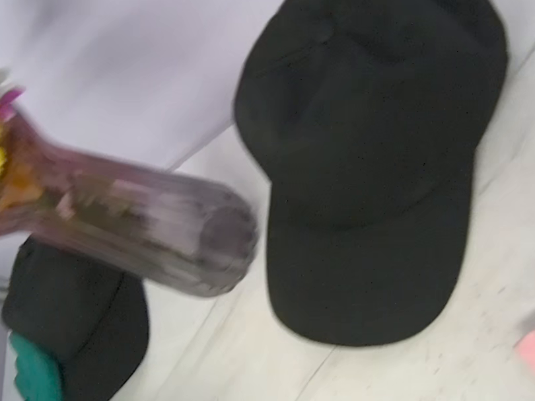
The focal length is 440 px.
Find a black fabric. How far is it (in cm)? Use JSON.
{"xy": [377, 59], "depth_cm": 26.6}
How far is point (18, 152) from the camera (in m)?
0.262
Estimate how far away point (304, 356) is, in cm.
35.5
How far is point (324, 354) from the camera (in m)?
0.344
